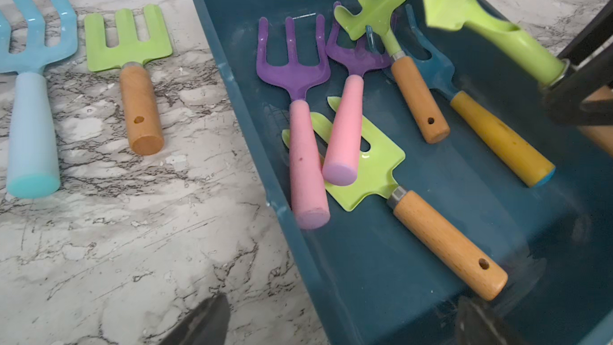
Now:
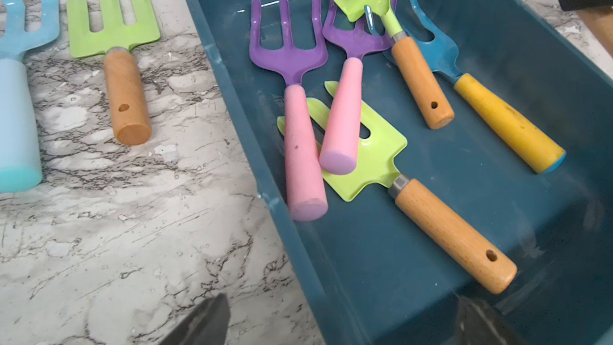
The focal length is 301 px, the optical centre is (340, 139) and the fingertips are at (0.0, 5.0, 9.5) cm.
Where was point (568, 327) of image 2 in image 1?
[552, 331]
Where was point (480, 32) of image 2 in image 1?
[474, 53]
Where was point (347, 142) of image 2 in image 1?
[349, 154]
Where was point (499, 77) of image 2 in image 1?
[493, 95]
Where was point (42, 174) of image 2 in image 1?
[60, 181]
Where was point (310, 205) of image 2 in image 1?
[313, 214]
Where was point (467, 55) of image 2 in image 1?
[462, 74]
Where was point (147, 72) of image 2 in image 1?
[159, 85]
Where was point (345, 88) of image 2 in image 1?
[346, 104]
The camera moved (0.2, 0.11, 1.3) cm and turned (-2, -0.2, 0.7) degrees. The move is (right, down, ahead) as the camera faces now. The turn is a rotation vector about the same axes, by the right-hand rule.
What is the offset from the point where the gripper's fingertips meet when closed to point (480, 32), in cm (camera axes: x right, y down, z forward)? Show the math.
In image 1: (474, 53)
Lens distortion: small
Corrected for the turn = (474, 53) rotated by (2, 0.2, -0.7) degrees = (476, 40)
Shift in y = 40 - 32 = 8 px, too small to triangulate
Depth ≈ 27.6 cm
Right of the camera ≈ 12.9 cm
Down from the camera ≈ -9.2 cm
Offset = (right, down, depth) - fingertips = (12.9, -9.2, 27.6) - (0.0, 5.0, 9.5) = (12.9, -14.2, 18.1) cm
Between the fingers? no
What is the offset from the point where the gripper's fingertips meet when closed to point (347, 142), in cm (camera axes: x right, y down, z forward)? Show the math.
In image 1: (349, 154)
Lens distortion: small
Corrected for the turn = (349, 154) rotated by (2, 0.2, -0.7) degrees = (350, 143)
Shift in x = 350 - 347 = 3 px, too small to triangulate
Depth ≈ 19.6 cm
Right of the camera = (x - centre x) * depth / focal length = (347 - 340) * 19.6 / 301 = 0.5 cm
Down from the camera = (y - centre y) * depth / focal length = (142 - 139) * 19.6 / 301 = 0.2 cm
Offset = (right, down, depth) - fingertips = (0.5, 0.2, 19.6) - (0.0, 5.0, 9.5) = (0.5, -4.8, 10.1) cm
Between the fingers? no
